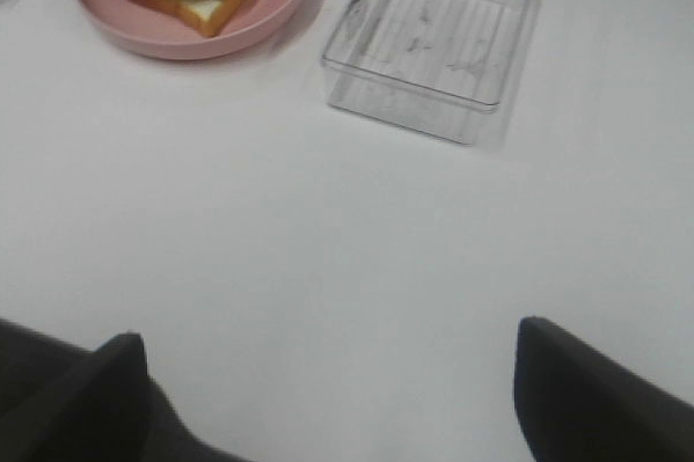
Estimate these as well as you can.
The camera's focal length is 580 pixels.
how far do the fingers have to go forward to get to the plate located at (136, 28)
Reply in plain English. 16.2 inches ahead.
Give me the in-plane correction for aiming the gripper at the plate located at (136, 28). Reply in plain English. Needs 5.8 inches left and 1.7 inches up to point at the plate located at (136, 28).
